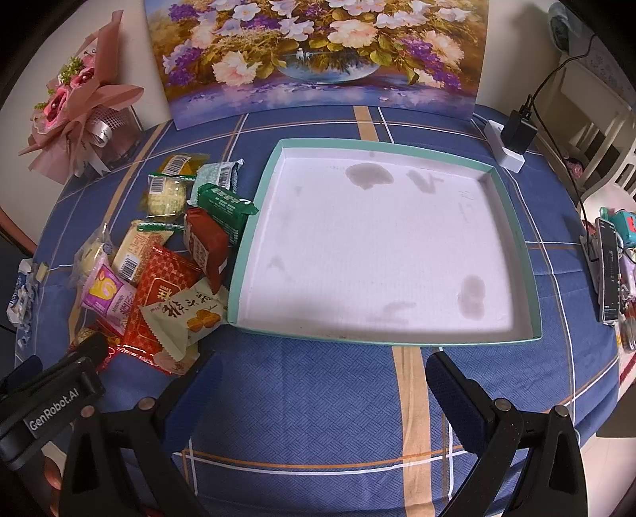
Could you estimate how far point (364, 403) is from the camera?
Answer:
18.0 centimetres.
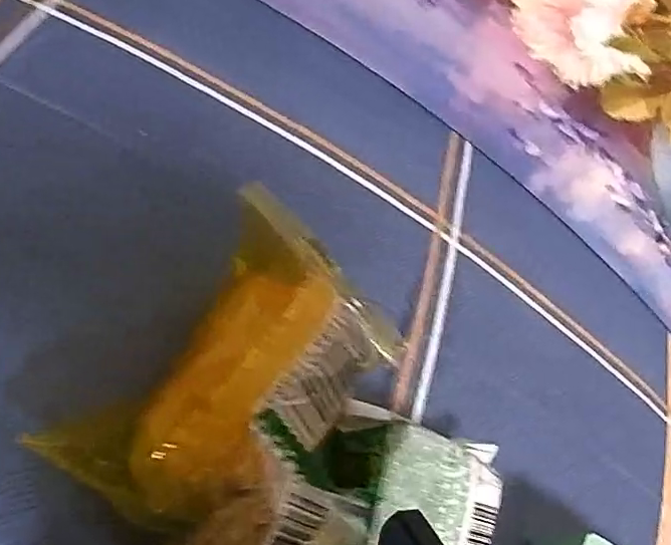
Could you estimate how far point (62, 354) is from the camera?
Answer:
16.6 centimetres.
